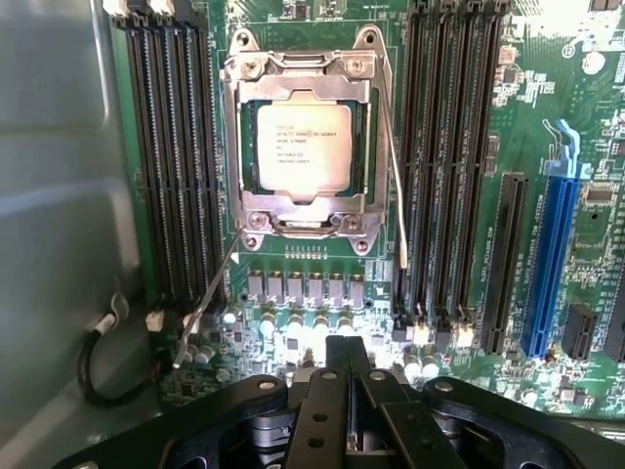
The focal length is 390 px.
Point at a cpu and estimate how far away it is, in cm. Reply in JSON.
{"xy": [304, 148], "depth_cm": 17.2}
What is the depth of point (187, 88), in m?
0.175
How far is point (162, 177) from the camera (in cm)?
18.9
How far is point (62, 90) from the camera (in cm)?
15.2
